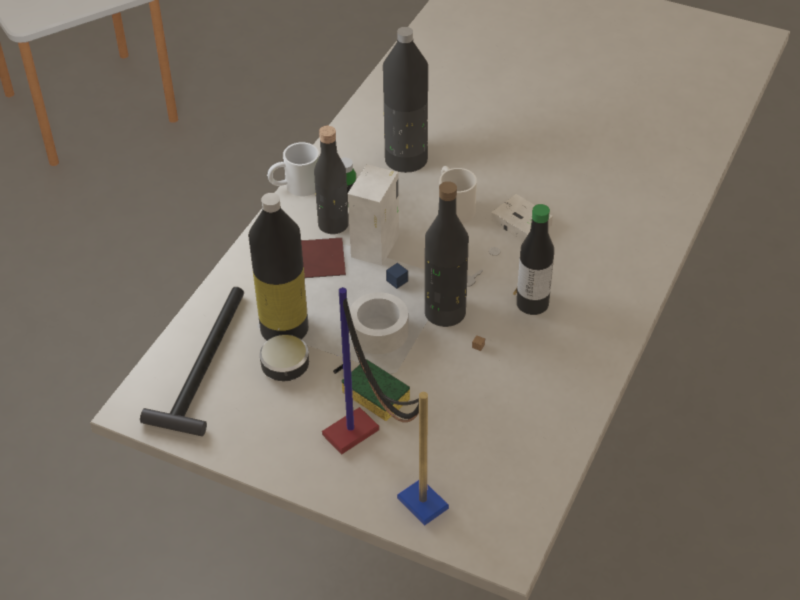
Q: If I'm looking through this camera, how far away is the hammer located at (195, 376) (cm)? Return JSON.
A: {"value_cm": 230}
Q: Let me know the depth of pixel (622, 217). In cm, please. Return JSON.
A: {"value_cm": 260}
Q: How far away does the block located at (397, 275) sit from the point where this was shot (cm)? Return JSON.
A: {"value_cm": 246}
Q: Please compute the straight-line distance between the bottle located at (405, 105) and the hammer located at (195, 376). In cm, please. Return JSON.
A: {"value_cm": 68}
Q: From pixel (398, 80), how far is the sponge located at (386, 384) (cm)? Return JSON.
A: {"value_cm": 62}
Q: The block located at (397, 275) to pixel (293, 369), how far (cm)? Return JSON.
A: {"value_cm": 29}
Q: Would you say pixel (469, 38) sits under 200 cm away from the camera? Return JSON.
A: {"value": false}
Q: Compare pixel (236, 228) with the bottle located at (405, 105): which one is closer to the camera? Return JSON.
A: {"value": "bottle located at (405, 105)"}
